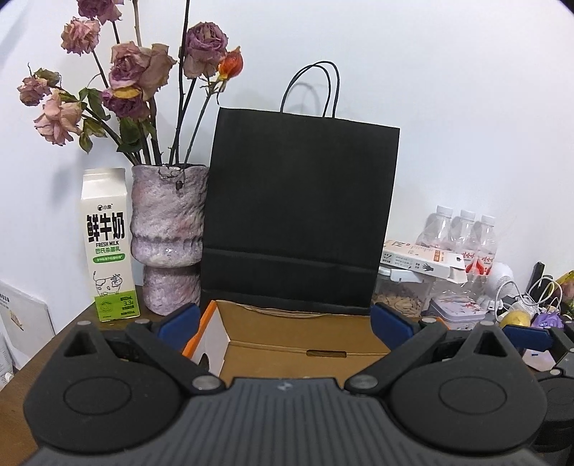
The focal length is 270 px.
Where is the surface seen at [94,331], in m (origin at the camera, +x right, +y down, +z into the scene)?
(-0.069, 0.034, 0.074)

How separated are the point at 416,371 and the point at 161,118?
1.725 ft

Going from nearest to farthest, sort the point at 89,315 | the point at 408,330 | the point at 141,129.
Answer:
the point at 408,330
the point at 141,129
the point at 89,315

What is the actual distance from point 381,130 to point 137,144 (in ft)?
1.123

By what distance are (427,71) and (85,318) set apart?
76.4 centimetres

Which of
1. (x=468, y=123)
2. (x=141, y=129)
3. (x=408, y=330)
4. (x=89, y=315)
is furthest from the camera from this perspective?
(x=468, y=123)

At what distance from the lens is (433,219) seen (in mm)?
458

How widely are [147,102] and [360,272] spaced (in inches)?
14.25

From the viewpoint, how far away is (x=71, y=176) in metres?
0.451

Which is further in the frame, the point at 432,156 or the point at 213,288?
the point at 432,156

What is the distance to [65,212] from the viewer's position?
0.472 m

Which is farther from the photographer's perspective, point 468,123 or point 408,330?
point 468,123

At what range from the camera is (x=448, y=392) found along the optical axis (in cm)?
4.8

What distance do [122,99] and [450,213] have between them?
1.783 feet

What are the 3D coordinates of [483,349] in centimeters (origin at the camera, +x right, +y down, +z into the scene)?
(7.5, 4.2, 7.5)

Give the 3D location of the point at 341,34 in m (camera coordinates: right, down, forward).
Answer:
(0.103, -0.380, 0.381)

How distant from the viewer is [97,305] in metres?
0.332

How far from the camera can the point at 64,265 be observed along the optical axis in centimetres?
50.6

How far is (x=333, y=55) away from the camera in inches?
15.55

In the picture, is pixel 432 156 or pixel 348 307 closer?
pixel 348 307

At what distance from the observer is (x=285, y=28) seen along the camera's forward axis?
0.380 meters

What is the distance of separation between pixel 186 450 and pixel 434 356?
0.282ft

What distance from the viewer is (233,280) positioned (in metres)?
0.383
